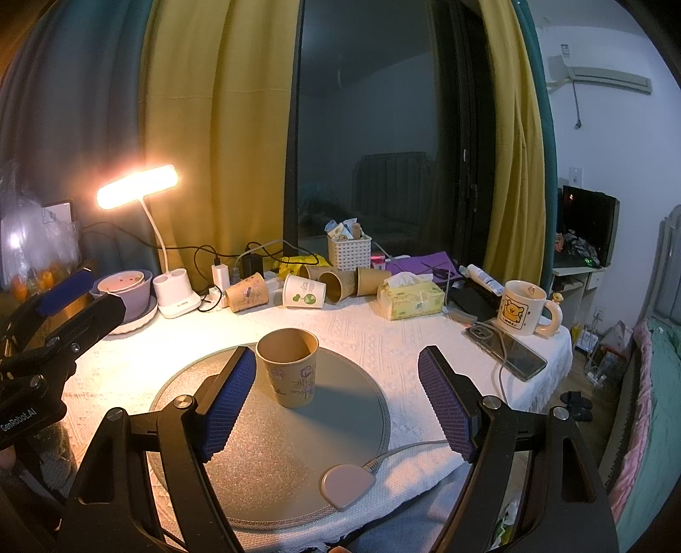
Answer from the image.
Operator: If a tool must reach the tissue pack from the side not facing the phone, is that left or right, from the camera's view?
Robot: Left.
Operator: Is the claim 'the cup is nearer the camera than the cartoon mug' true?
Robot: Yes.
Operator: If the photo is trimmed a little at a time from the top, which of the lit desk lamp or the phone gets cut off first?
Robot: The lit desk lamp.
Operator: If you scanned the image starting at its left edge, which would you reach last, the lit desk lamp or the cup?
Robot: The cup.
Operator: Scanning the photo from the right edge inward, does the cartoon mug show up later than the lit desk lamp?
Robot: No.
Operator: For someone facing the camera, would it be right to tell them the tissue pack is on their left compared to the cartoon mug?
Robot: No.
